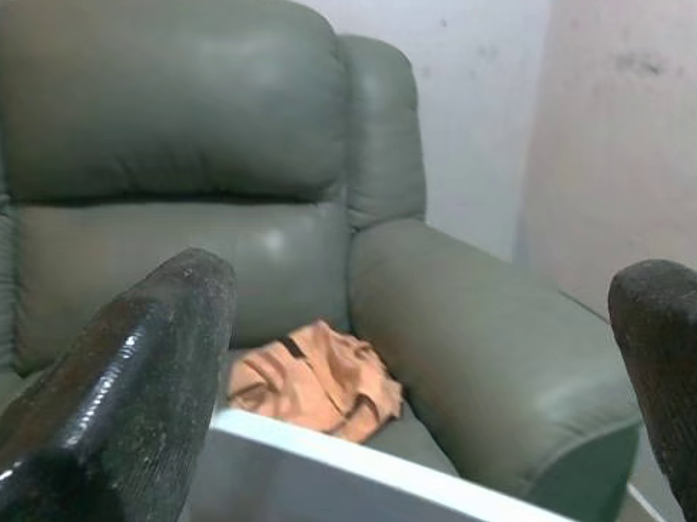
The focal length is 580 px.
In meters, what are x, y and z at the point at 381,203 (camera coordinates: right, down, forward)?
(0.059, -0.102, 1.036)

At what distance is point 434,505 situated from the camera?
342mm

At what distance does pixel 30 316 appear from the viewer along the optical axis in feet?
2.925

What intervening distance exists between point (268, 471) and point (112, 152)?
66.9 centimetres

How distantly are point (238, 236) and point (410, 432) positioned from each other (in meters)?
0.411

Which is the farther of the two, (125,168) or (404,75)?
(404,75)

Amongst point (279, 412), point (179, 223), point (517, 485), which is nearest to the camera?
point (517, 485)

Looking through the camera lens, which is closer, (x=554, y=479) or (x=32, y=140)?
(x=554, y=479)

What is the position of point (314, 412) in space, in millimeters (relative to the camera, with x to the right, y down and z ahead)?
(-46, 202, 778)

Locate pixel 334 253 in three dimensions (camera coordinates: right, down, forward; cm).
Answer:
(-2.4, -1.2, 98.7)

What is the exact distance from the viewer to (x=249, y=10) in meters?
0.963

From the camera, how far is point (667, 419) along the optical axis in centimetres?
8.1

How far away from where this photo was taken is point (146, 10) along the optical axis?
915 millimetres

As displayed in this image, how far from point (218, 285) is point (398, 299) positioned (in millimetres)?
777

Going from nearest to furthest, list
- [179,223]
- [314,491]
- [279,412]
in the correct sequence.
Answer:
[314,491]
[279,412]
[179,223]

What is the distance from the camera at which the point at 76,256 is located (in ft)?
2.945

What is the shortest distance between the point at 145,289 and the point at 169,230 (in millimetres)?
886

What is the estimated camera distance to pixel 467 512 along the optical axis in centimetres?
33.3

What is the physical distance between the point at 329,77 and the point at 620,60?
559mm

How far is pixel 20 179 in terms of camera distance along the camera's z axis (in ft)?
2.983

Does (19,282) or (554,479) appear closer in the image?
(554,479)

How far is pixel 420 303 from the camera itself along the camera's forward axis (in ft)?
2.738

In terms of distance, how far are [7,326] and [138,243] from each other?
22.7 cm
